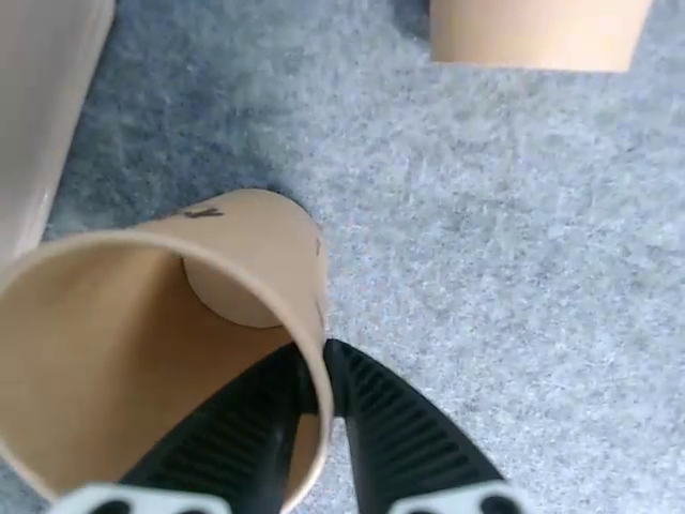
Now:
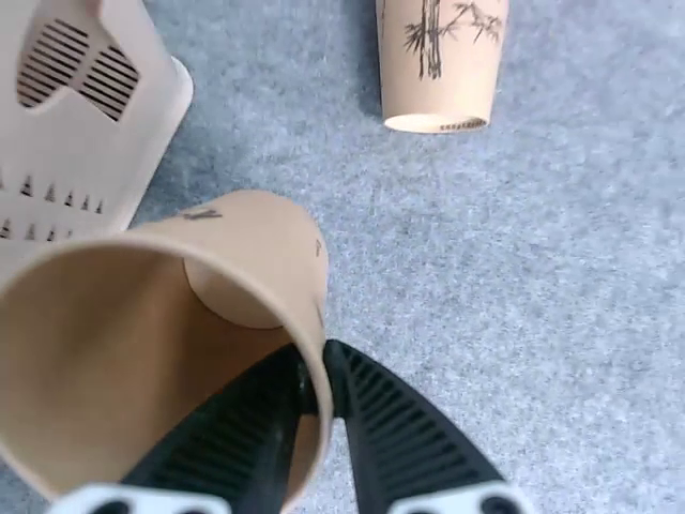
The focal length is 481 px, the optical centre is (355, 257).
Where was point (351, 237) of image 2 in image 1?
[373, 234]
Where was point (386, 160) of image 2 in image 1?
[434, 114]
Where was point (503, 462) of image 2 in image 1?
[559, 513]
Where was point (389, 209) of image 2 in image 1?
[432, 193]
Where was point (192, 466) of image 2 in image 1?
on the gripper
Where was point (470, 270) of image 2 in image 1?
[549, 285]
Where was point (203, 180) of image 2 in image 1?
[148, 148]
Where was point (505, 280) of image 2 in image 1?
[601, 299]
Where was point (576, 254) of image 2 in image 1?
out of view
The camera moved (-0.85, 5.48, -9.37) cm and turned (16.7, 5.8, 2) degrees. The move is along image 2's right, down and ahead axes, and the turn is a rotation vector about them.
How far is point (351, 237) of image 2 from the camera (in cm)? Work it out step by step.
In image 1: (373, 234)
Lens distortion: small
Without the rotation = (373, 234) rotated by (-16.7, -5.8, -2) degrees = (325, 377)
Parallax in y = 377 − 237 = 140 px
Pixels from centre = 377 − 257 = 120 px
Depth = (focal length × move down − pixels from centre × move ahead) ÷ parallax = (481 × 5.48 − 120 × (-9.37)) ÷ 140 = (2635.88 − (-1124.4)) ÷ 140 = 3760.28 ÷ 140 = 26.9 cm
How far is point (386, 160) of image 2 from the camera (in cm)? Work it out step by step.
In image 1: (434, 114)
Lens distortion: small
Without the rotation = (434, 114) rotated by (-16.7, -5.8, -2) degrees = (380, 257)
Parallax in y = 257 − 160 = 97 px
Pixels from centre = 257 − 257 = 0 px
Depth = (focal length × move down − pixels from centre × move ahead) ÷ parallax = (481 × 5.48 − 0 × (-9.37)) ÷ 97 = (2635.88 − 0) ÷ 97 = 2635.88 ÷ 97 = 27.2 cm
